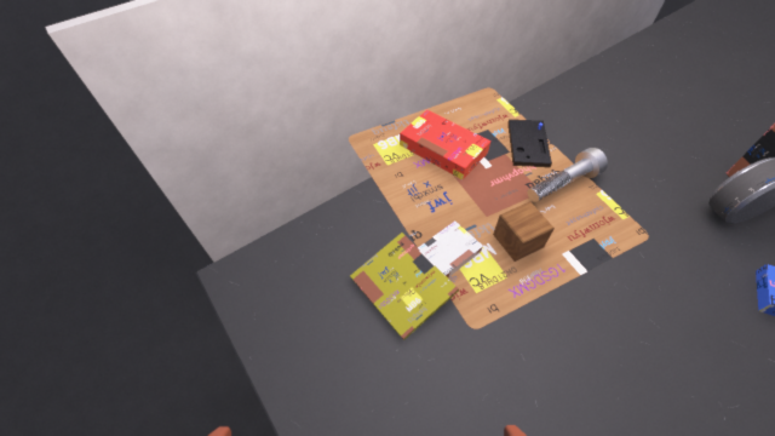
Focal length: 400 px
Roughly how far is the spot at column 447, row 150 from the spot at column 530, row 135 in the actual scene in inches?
5.4
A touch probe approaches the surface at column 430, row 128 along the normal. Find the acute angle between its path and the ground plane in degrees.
90
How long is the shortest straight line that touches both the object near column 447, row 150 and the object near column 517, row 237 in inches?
3.7
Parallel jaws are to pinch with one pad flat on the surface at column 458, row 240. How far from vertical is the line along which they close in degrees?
0
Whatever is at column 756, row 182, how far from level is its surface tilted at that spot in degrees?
42
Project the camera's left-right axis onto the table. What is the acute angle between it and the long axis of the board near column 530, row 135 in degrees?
85
